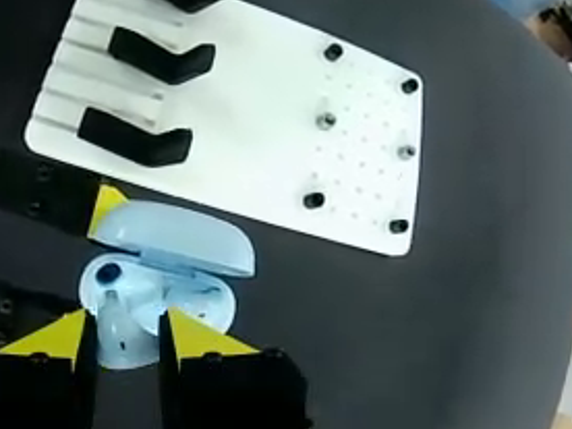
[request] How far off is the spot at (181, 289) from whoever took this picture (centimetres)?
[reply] 13.2
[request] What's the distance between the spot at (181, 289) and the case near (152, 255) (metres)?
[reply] 0.015
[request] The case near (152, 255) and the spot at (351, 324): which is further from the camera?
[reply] spot at (351, 324)
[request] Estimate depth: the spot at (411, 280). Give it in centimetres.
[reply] 35.5
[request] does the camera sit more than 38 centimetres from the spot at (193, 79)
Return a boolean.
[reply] False
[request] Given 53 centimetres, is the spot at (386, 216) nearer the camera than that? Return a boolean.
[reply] True
